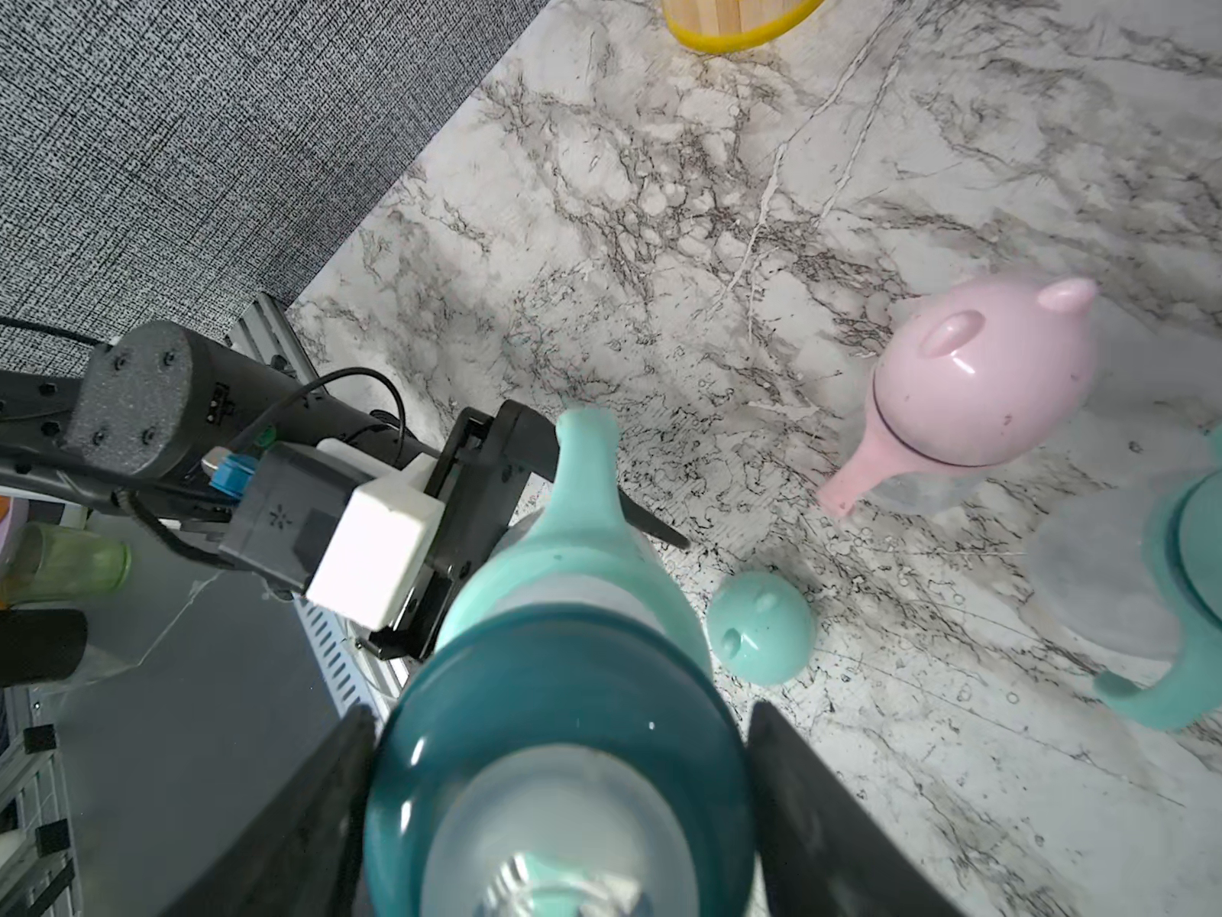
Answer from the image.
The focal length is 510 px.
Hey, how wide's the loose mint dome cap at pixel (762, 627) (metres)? about 0.068m
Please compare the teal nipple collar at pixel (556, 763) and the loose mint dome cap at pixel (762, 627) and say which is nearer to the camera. the teal nipple collar
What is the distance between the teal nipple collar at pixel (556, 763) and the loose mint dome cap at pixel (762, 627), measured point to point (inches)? about 10.8in
